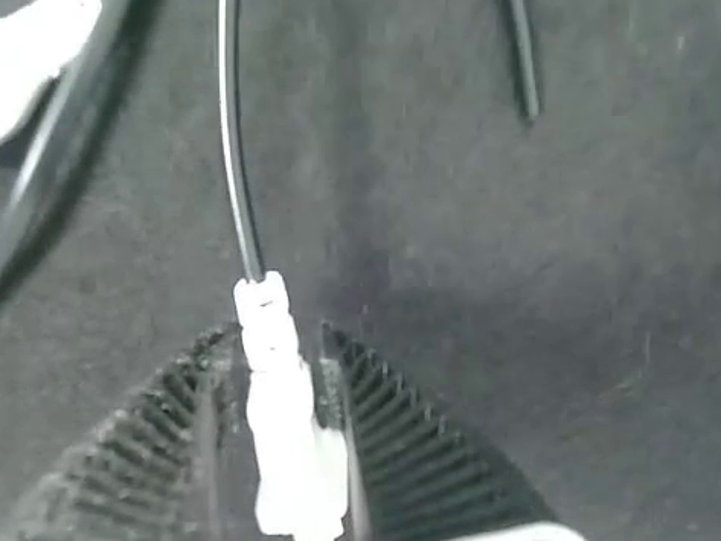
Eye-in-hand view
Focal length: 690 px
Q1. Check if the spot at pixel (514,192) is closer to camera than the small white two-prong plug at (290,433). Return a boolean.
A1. False

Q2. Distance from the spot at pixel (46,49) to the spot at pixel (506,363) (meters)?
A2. Roughly 0.109 meters.

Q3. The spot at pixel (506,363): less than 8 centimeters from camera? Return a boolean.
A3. False

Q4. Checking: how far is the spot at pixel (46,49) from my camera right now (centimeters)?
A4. Roughly 11.8 centimeters.

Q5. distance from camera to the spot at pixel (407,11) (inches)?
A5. Roughly 5.0 inches.

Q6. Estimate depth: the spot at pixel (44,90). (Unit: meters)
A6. Roughly 0.125 meters.

